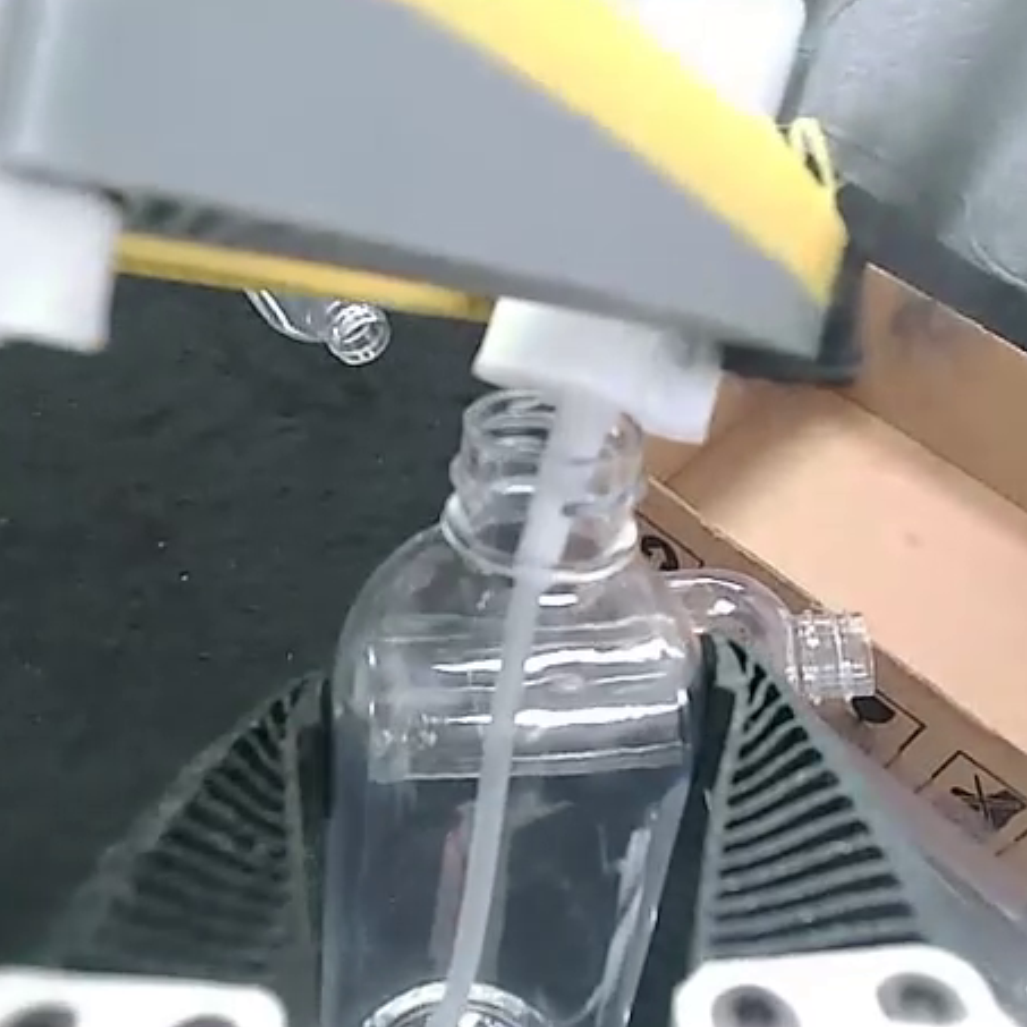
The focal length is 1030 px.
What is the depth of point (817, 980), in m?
0.080
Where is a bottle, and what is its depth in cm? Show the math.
Pixel: (354, 332)
Edge pixels: (269, 322), (388, 337)
Size in the image = sqrt((388 - 269)^2 + (337 - 322)^2) = 120 px
Actual size ≈ 3.7 cm
Distance from the camera = focal length * actual size / size in the image = 1030 * 3.7 / 120 = 31.8 cm
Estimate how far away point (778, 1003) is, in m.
0.078
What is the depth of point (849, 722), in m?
0.242
